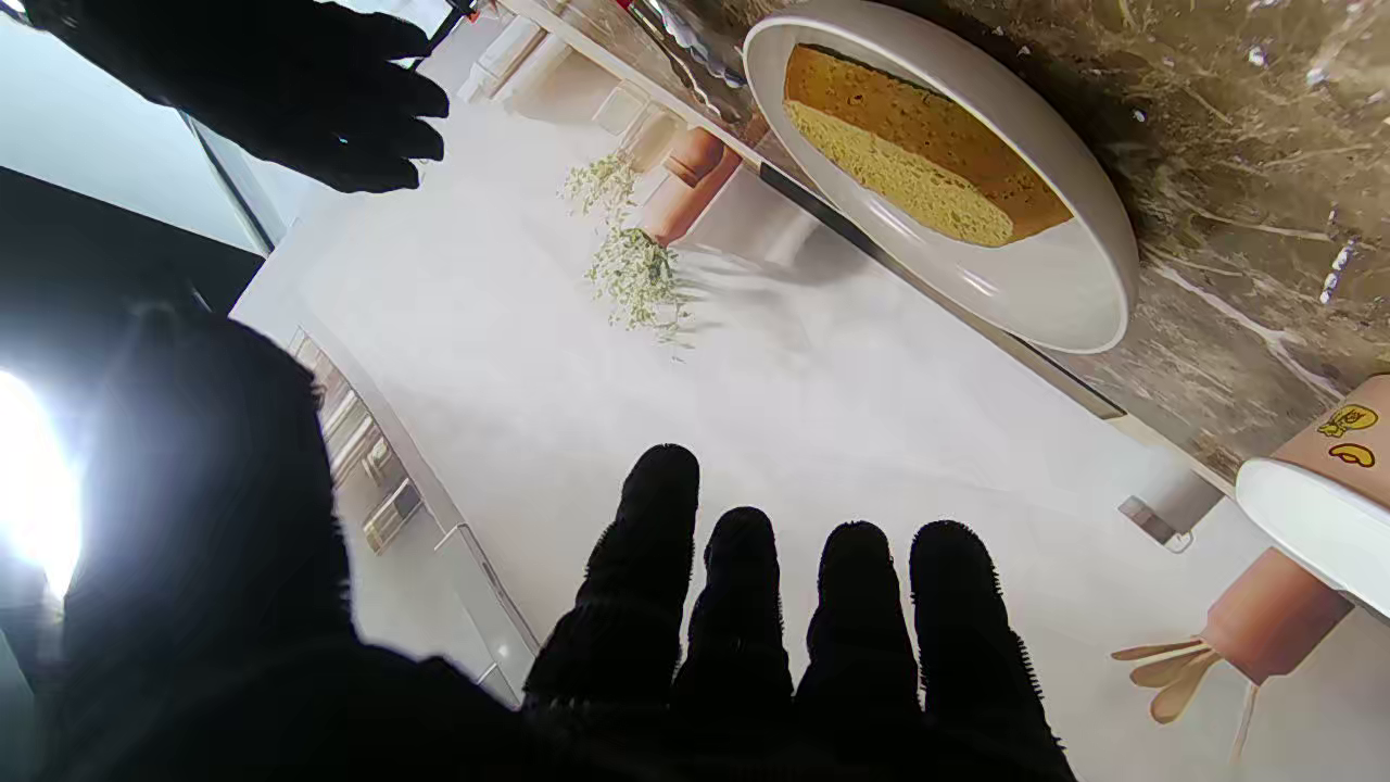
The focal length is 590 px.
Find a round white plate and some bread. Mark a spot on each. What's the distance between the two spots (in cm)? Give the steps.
Round white plate: pixel (1045, 286), depth ≈ 32.4 cm
Bread: pixel (914, 148), depth ≈ 27.8 cm
Gap across the image ≈ 10.5 cm
Depth gap = 32.4 - 27.8 = 4.6 cm
Distance = √(gap across the image² + depth gap²) = √(10.5² + 4.6²) = 11.5 cm
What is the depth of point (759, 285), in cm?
75.2
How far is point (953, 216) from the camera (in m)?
0.306
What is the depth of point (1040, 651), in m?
0.564
